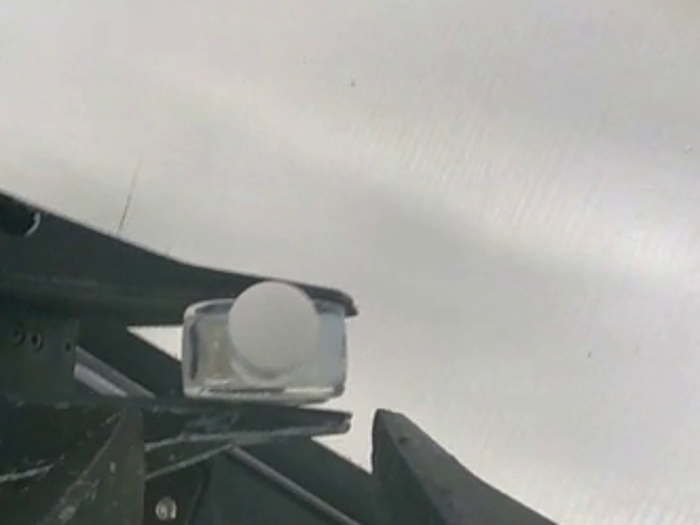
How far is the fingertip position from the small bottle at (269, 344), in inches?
Looks like 0.7 in.
